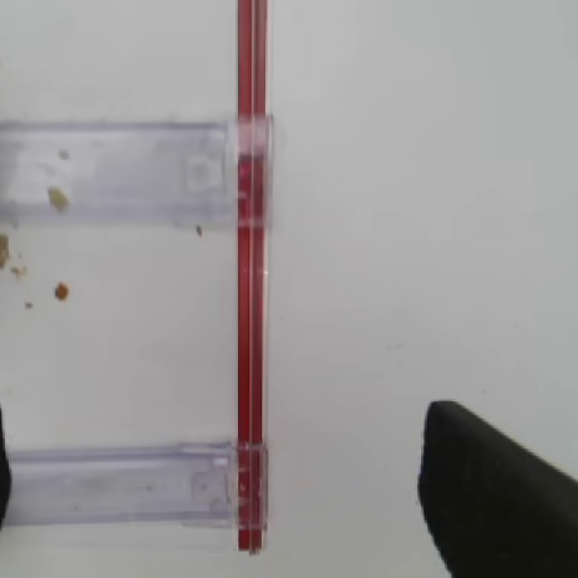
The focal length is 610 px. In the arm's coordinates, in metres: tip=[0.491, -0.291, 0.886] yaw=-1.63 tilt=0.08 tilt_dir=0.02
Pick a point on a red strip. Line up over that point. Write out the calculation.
Red strip: pixel (249, 248)
Going straight down, the gripper lands at: (214, 273)
Offset right in the image ≈ 0.012 m
Offset up in the image ≈ 0.010 m
Image right, in the arm's axes = (cos(yaw), sin(yaw)) = (cos(-1.63), sin(-1.63)) = (-0.059, -0.998)
Image up, in the arm's axes = (-sin(yaw), cos(yaw)) = (0.998, -0.059)
Move = offset right × image right + offset up × image up = 0.012 × (-0.059, -0.998) + 0.010 × (0.998, -0.059) = (0.009, -0.013) m
New position = tip + move = (0.491, -0.291) + (0.009, -0.013) = (0.500, -0.304) m
Length of the move = √(0.009² + (-0.013)²) = 0.016 m
Lined up before the move (within 0.02 m)? 0.016 < 0.02, so yes
